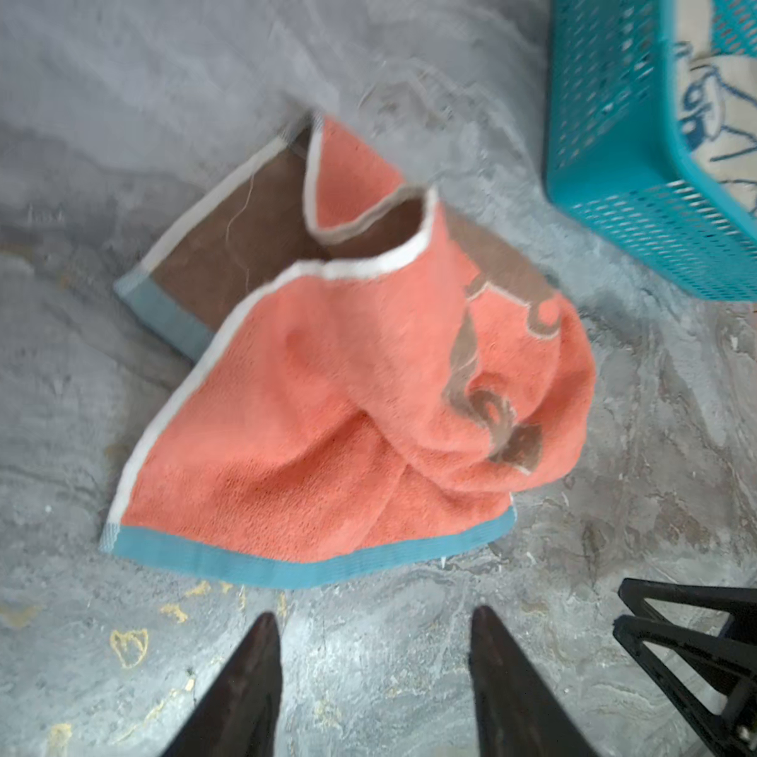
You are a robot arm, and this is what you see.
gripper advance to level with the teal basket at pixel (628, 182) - 24.0 cm
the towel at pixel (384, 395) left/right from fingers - 0.6 cm to the right
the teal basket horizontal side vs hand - right
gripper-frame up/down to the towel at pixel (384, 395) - 0.5 cm up
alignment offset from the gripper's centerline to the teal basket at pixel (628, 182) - 17.0 cm to the right, 7.7 cm up
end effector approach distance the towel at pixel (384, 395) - 9.9 cm
